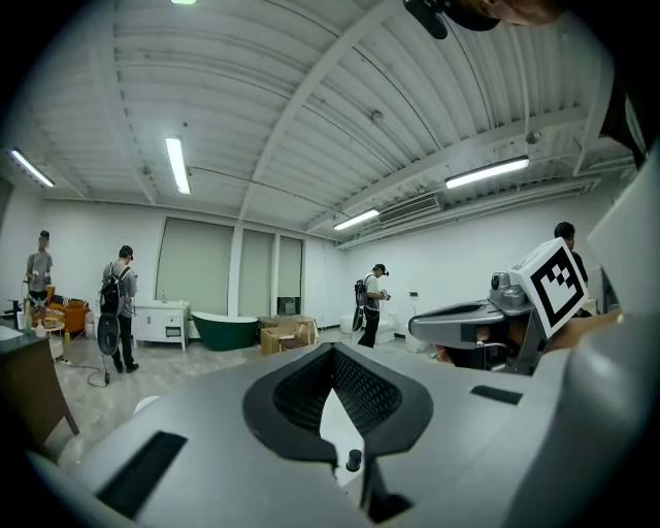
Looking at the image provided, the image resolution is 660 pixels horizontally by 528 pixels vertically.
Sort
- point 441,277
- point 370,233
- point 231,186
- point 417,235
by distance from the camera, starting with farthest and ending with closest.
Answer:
point 370,233
point 417,235
point 441,277
point 231,186

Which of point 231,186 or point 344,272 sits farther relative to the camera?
point 344,272

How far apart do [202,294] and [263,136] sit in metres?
3.09

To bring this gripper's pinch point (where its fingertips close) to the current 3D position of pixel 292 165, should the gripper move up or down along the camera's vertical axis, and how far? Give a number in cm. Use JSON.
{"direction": "up", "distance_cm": 145.8}

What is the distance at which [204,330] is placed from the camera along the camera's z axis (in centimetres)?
208.7

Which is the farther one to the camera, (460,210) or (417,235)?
(417,235)

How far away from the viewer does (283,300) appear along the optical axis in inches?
150.76

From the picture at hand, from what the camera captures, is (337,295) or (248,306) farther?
(337,295)

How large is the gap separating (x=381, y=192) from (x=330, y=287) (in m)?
3.01

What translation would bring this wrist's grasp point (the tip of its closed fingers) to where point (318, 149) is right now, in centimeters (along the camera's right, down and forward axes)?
(-16.4, -150.0, 157.0)

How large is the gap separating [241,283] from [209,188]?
6.760 ft

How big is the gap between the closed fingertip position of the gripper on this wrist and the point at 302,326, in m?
2.44

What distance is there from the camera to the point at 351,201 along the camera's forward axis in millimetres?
2757

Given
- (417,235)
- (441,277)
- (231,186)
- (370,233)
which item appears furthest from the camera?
(370,233)

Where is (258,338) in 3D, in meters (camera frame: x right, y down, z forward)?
(-1.498, 1.543, 2.879)

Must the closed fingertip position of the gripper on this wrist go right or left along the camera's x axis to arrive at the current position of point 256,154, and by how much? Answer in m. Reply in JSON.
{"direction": "left", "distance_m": 0.979}

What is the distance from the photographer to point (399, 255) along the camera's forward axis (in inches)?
141.16

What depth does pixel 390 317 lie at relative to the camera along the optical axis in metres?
3.31

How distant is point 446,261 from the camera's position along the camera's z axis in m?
2.76

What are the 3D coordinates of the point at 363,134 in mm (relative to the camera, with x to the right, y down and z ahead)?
(375, -1485, 1450)

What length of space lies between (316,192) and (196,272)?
114.87 inches

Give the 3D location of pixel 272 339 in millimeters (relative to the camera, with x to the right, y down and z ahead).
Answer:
(-848, 1108, 2077)

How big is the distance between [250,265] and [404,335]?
3.93 metres

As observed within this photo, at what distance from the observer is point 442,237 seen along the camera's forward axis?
2.84 metres

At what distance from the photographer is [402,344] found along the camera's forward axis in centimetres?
288.0

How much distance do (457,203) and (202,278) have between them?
5.55 metres

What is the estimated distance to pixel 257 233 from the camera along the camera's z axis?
3.55 m
